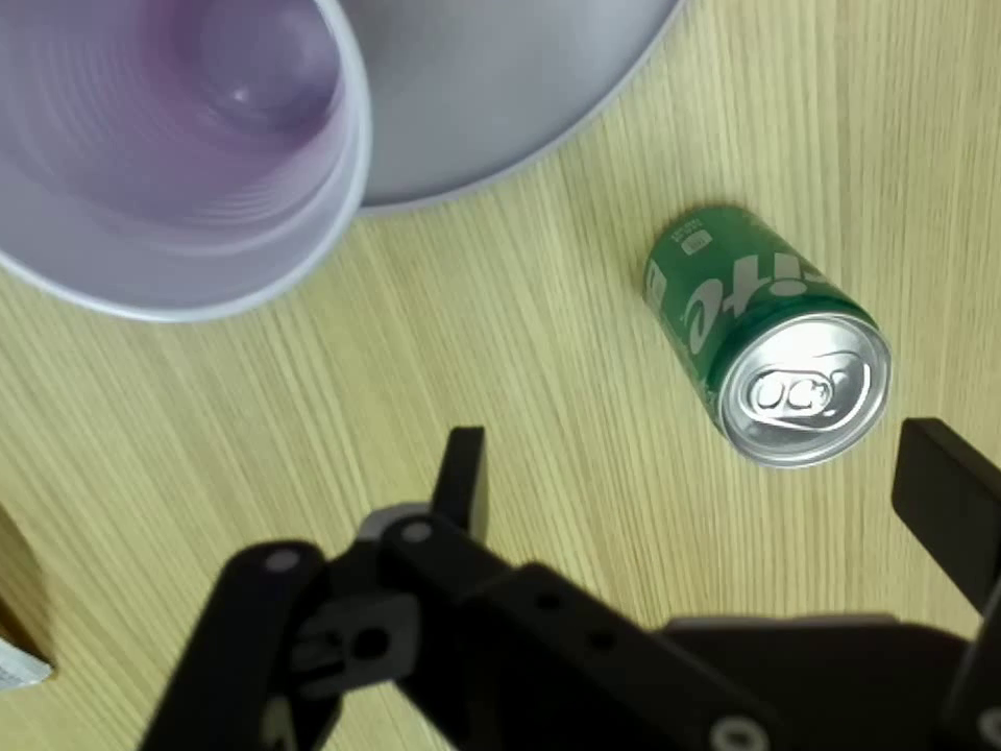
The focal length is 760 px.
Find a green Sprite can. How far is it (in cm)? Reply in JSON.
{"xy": [780, 347], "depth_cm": 22.2}
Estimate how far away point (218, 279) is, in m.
0.183
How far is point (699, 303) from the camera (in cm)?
25.0
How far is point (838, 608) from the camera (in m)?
0.427
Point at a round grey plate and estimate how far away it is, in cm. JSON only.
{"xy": [493, 71], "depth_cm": 26.7}
